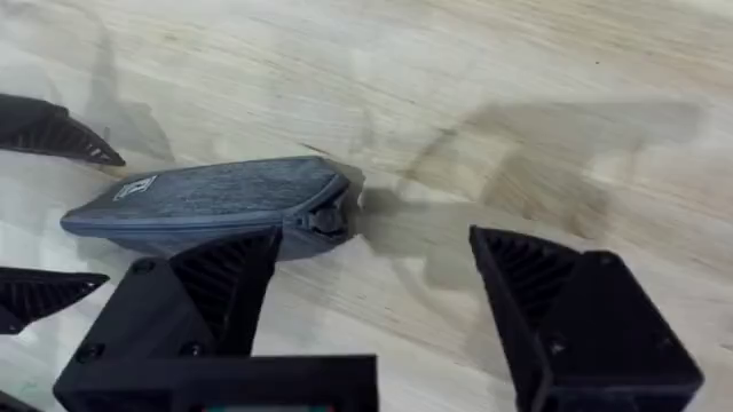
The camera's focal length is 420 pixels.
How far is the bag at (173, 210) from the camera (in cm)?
34.5
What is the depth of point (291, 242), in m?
0.32
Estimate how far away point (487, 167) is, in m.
0.34
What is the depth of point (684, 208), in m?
0.32
